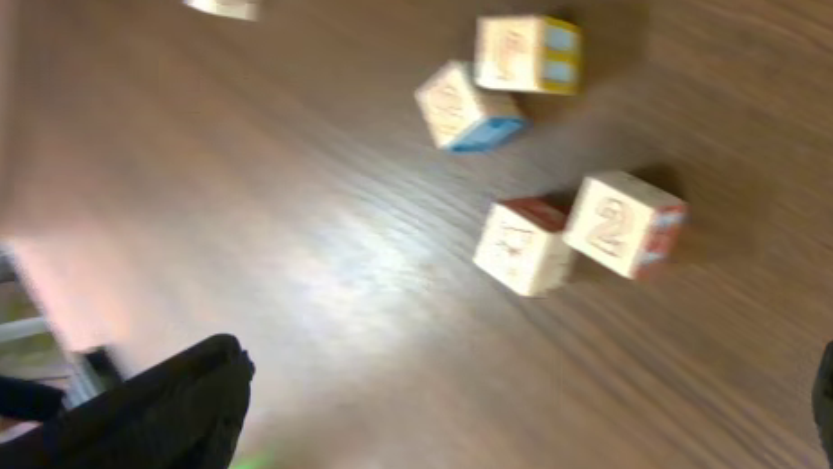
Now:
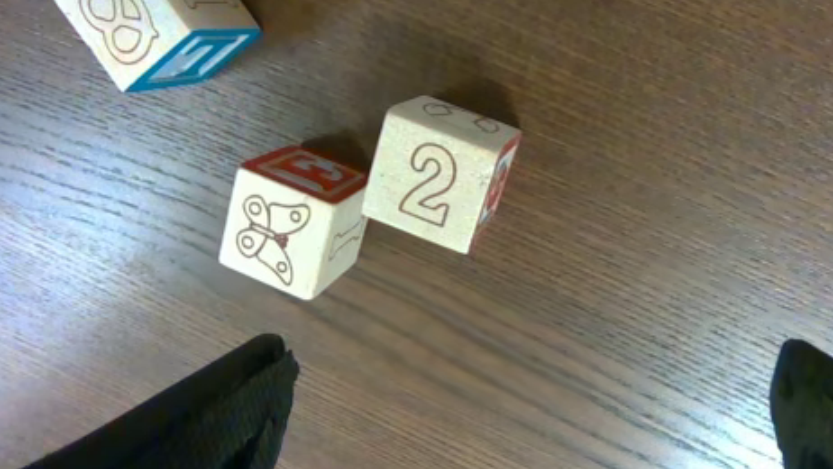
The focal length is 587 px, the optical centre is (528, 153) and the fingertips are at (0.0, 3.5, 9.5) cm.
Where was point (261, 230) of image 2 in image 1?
[502, 245]
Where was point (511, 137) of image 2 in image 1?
[673, 204]
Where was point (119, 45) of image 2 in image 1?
[445, 124]
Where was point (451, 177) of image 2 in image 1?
[625, 224]
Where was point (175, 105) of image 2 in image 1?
[467, 164]
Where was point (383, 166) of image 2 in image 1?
[579, 210]
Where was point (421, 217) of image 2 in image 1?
[603, 249]
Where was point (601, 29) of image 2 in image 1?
[751, 135]
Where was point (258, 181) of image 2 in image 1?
[505, 212]
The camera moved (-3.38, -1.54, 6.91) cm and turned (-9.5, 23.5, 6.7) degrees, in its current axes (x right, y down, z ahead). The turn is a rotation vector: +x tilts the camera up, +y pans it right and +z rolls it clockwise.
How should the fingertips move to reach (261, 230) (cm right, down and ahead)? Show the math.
In image 1: (502, 245)
Lens distortion: small
Corrected for the turn = (502, 245) rotated by (9.5, -23.5, -6.7) degrees = (250, 168)
Shift in y = 168 - 230 = -62 px
Pixels from centre = 168 - 153 = 15 px
Depth = (focal length * move down - pixels from centre * move ahead) / shift = (587 * (-1.54) - 15 * 6.91) / (-62) = (-903.98 - 103.65) / (-62) = -1007.63 / (-62) = 16.3 cm
Right of the camera = (x - centre x) * depth / focal length = (261 - 528) * 16.3 / 587 = -7.4 cm
Down from the camera = (y - centre y) * depth / focal length = (230 - 153) * 16.3 / 587 = 2.1 cm
From the fingertips = (right, down, depth) - fingertips = (-7.4, 2.1, 16.3) - (0.0, 3.5, 9.5) = (-7.4, -1.4, 6.8) cm
Is that point where the fingertips would close? no
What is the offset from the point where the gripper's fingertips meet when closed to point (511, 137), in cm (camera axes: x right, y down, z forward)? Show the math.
In image 1: (673, 204)
Lens distortion: small
Corrected for the turn = (673, 204) rotated by (9.5, -23.5, -6.7) degrees = (428, 102)
Shift in x = 428 - 511 = -83 px
Pixels from centre = 428 - 528 = -100 px
Depth = (focal length * move right - pixels from centre * move ahead) / shift = (587 * (-3.38) - (-100) * 6.91) / (-83) = (-1984.06 - (-691)) / (-83) = -1293.06 / (-83) = 15.6 cm
Right of the camera = (x - centre x) * depth / focal length = (511 - 528) * 15.6 / 587 = -0.5 cm
Down from the camera = (y - centre y) * depth / focal length = (137 - 153) * 15.6 / 587 = -0.4 cm
From the fingertips = (right, down, depth) - fingertips = (-0.5, -0.4, 15.6) - (0.0, 3.5, 9.5) = (-0.5, -3.9, 6.1) cm
Is that point where the fingertips would close? no
